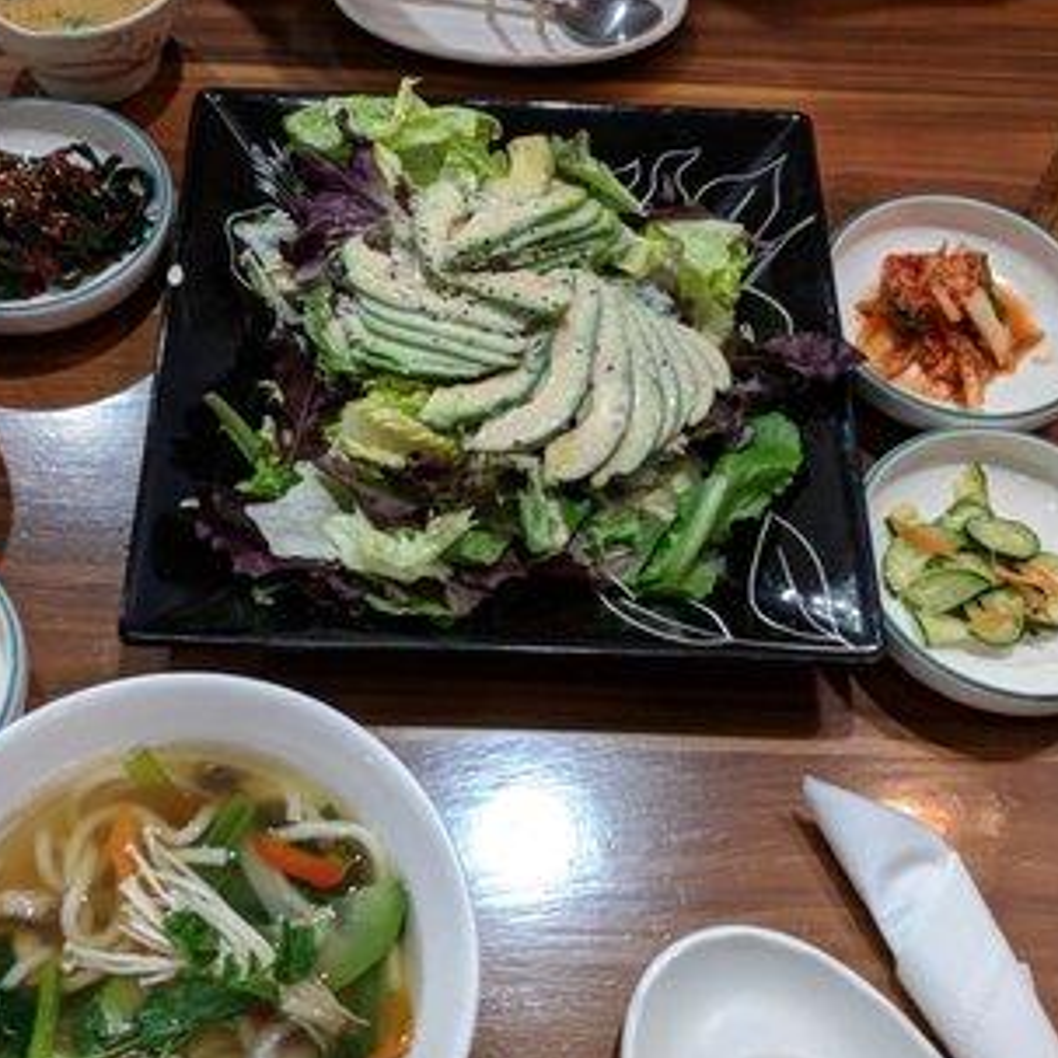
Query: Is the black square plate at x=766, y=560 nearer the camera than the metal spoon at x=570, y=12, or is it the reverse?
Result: The black square plate.
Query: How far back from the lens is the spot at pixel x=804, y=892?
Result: 71.3 cm.
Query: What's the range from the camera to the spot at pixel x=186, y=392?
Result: 79.3 cm.
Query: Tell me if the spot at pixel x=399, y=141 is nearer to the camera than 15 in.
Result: No.
